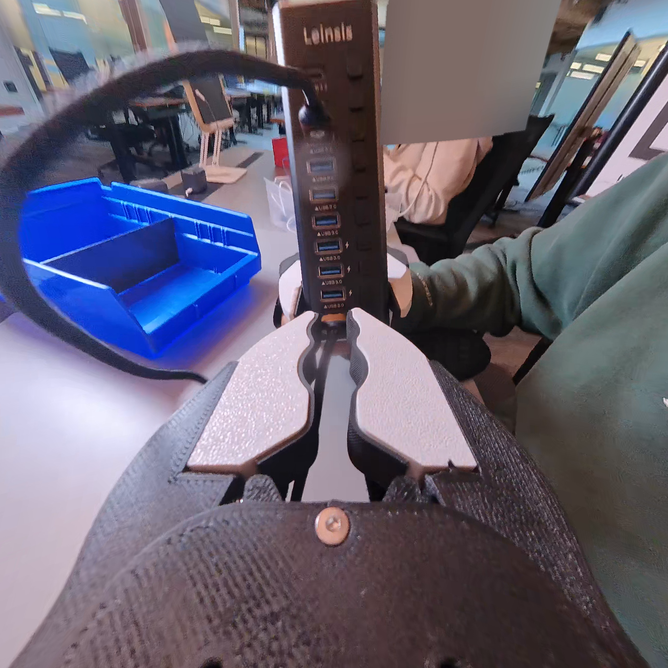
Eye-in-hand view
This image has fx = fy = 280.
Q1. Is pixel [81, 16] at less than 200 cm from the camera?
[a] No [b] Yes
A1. a

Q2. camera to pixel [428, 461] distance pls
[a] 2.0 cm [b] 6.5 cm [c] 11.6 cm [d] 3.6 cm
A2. b

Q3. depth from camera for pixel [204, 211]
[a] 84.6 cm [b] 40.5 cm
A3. b

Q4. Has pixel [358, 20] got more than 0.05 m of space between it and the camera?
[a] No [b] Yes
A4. b

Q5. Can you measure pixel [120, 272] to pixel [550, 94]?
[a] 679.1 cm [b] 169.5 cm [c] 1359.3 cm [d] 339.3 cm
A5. a

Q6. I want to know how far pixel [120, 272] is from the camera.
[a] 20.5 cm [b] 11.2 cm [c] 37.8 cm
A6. c

